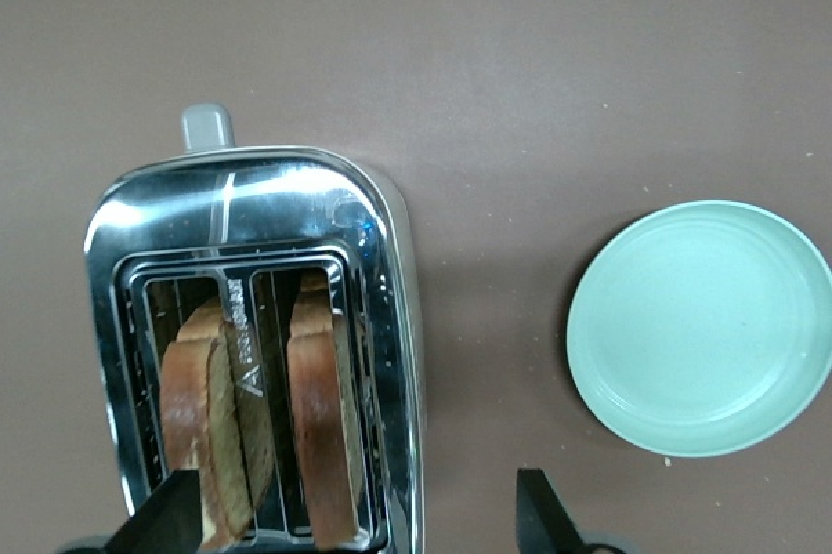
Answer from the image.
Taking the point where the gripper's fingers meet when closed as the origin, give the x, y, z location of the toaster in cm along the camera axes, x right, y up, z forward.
(-6.6, 8.7, 7.7)

